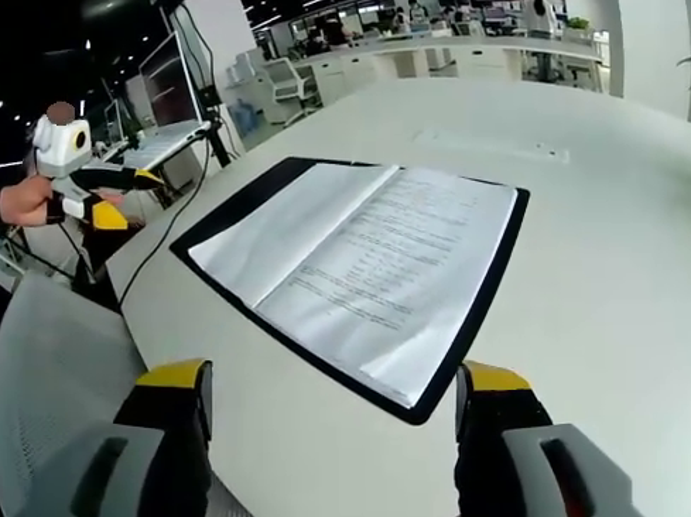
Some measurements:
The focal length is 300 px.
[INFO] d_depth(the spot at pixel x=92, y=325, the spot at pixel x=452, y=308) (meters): 0.052
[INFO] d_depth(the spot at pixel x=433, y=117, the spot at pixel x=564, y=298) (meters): 0.385
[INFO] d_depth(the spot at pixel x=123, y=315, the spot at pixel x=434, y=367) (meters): 0.148
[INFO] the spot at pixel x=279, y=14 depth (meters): 3.950
